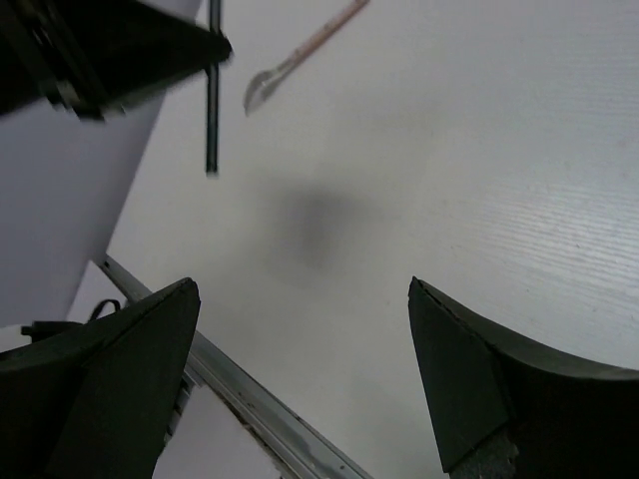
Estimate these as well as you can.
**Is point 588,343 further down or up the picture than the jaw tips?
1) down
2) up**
1) down

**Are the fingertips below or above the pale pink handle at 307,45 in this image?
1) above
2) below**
2) below

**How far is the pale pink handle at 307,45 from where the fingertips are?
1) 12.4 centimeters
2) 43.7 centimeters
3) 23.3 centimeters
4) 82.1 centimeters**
2) 43.7 centimeters

